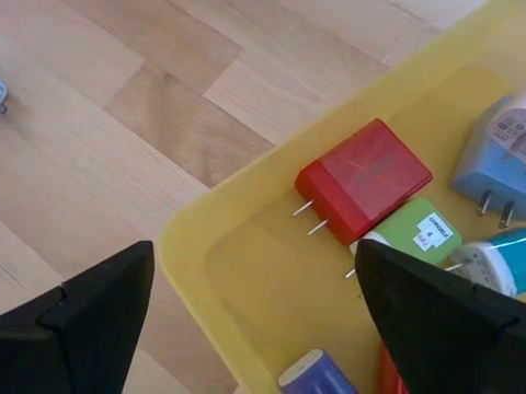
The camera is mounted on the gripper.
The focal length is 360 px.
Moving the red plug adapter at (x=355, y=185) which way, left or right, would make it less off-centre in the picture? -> Left.
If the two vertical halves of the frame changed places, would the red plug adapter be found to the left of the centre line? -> Yes.
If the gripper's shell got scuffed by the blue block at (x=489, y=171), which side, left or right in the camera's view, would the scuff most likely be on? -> Right.
